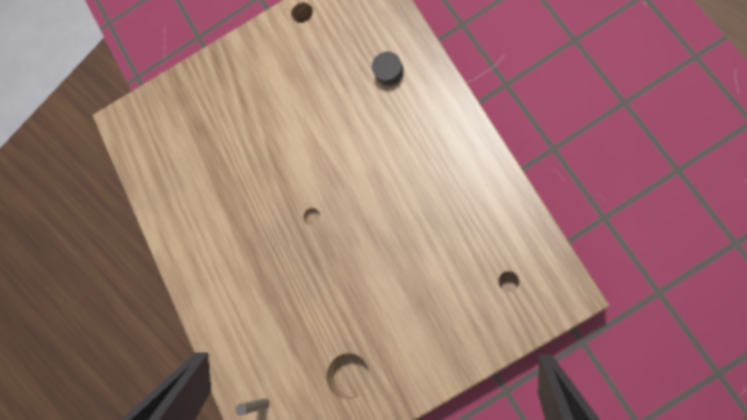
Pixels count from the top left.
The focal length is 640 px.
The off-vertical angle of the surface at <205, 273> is 90 deg.
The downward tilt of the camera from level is 73 deg.
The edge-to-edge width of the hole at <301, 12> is 1cm.
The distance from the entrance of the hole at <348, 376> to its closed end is 1cm.
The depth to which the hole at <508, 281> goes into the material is 1cm.
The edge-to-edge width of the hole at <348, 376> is 2cm.
